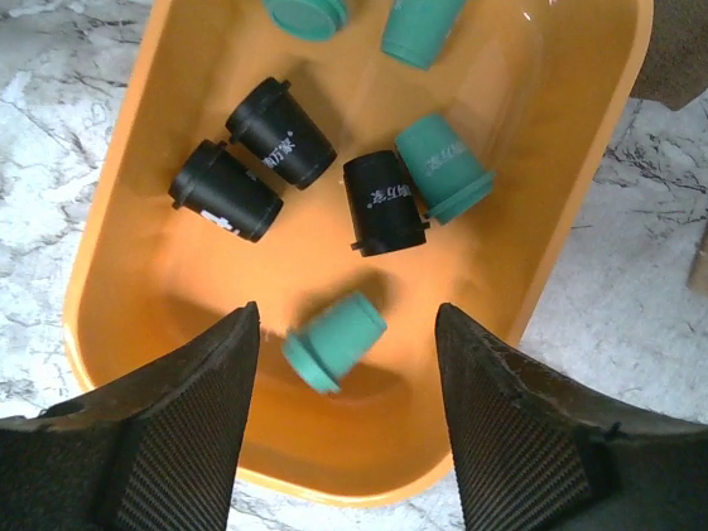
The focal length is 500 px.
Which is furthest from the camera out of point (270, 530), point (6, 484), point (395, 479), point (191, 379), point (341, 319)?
point (270, 530)

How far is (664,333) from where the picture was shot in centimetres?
25.9

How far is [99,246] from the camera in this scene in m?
0.179

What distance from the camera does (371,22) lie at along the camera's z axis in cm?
22.4

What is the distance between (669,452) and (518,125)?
0.210 metres

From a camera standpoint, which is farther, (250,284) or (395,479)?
(250,284)

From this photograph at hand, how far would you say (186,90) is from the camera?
0.198 metres

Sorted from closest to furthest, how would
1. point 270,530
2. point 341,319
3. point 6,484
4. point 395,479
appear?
point 6,484 → point 395,479 → point 341,319 → point 270,530

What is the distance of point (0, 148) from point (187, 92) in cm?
10.8

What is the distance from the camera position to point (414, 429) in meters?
0.224

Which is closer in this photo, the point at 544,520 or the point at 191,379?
the point at 544,520

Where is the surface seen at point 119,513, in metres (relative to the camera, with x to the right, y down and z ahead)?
(-0.030, 0.031, 0.062)

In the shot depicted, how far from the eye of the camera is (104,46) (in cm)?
22.7

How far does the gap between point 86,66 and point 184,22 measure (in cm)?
8.3

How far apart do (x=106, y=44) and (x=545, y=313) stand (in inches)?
9.88

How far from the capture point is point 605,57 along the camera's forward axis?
183mm

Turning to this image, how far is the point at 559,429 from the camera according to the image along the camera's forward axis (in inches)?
2.48

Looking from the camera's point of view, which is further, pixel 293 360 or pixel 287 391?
pixel 287 391

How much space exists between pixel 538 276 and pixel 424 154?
7.0cm

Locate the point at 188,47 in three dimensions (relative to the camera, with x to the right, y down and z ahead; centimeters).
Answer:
(-6.3, -8.3, 18.7)

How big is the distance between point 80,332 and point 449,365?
13.8cm

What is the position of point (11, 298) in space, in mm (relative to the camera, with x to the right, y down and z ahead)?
(-172, 16, 247)

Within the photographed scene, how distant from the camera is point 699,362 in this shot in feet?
0.861
